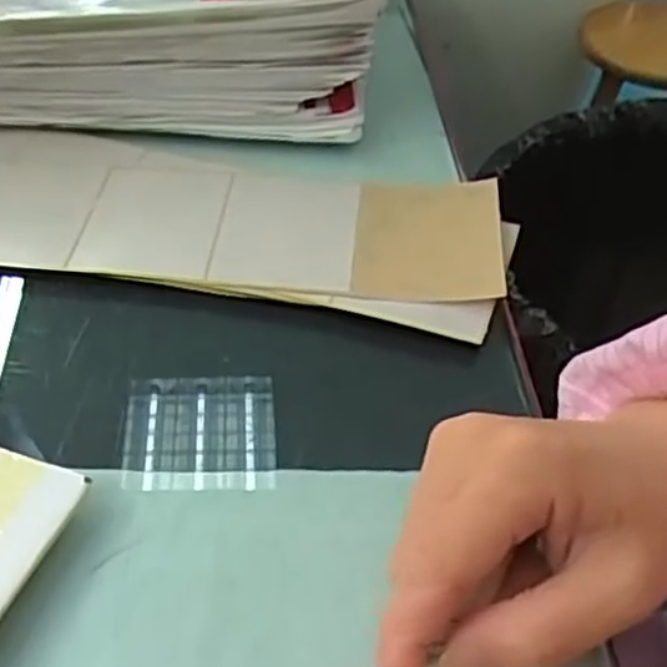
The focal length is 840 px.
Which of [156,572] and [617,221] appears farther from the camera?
[617,221]

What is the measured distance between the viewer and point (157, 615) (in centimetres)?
27.0

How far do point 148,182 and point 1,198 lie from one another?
0.259 ft

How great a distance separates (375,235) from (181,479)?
0.170 m

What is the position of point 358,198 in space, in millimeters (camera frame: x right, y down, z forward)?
(11, -67, 445)

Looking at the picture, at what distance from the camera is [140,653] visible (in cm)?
25.8

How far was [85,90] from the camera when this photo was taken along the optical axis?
473mm

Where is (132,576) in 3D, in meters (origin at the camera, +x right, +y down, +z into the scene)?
(-0.070, 0.085, 0.280)

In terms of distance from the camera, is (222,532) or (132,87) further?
(132,87)

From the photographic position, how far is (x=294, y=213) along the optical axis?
43.6cm

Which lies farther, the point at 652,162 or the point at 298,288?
the point at 652,162

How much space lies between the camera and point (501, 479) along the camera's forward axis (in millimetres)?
232

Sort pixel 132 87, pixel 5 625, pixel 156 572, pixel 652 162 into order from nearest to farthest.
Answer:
pixel 5 625 → pixel 156 572 → pixel 132 87 → pixel 652 162

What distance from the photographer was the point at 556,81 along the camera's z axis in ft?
5.634

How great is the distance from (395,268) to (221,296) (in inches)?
3.28

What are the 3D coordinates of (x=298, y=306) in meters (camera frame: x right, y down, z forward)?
(-0.017, -0.012, 0.387)

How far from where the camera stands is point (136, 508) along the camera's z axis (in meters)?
0.306

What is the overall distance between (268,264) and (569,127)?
25.24 inches

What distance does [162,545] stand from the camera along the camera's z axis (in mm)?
293

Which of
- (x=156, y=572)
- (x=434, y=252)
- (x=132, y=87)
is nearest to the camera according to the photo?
(x=156, y=572)

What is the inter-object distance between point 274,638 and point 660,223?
0.852 metres

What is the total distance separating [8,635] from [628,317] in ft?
2.907

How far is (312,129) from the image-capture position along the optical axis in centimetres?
48.9
